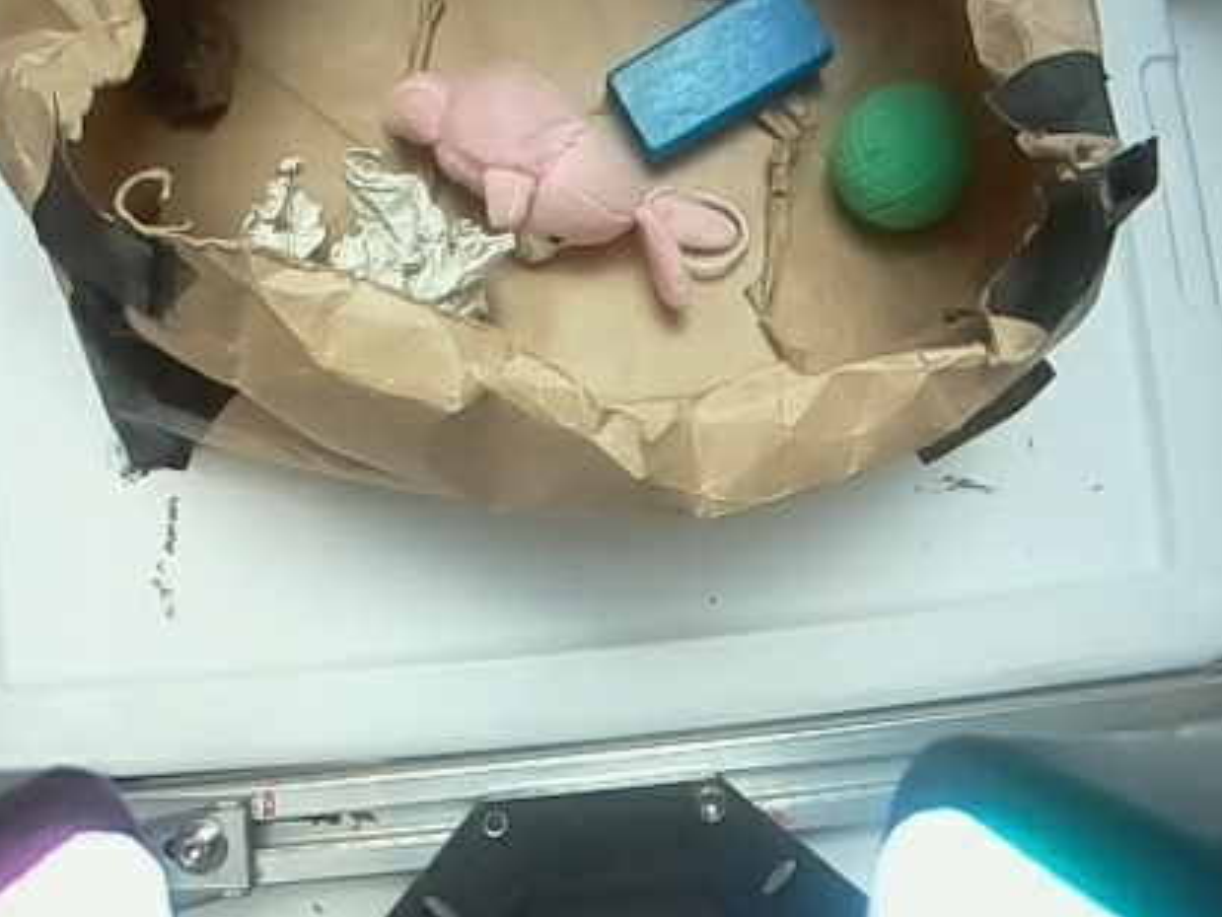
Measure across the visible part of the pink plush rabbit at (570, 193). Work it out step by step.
True size ≈ 10.8 cm
Endpoints: (413, 75), (690, 283)
Size in the image = √((690 - 413)² + (283 - 75)²) = 346 px
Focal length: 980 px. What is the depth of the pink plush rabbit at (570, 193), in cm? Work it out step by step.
Depth = focal length × true size / size in the image = 980 × 10.8 / 346 = 30.6 cm
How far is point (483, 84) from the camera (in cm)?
29.8
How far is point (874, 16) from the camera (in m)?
0.302
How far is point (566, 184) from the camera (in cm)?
29.4
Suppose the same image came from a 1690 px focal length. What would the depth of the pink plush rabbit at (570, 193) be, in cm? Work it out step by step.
Depth = focal length × true size / size in the image = 1690 × 10.8 / 346 = 52.8 cm
